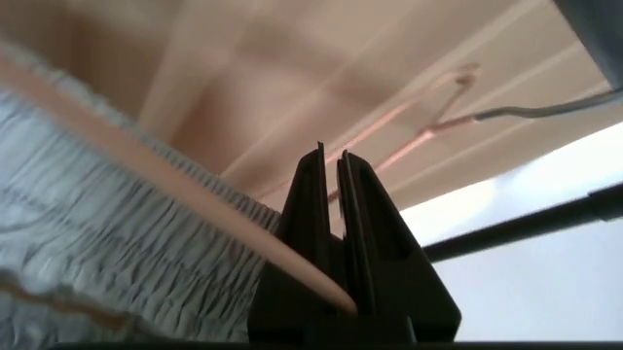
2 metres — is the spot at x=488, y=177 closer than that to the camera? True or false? true
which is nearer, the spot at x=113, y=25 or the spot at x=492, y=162 the spot at x=113, y=25
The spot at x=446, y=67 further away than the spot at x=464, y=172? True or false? false
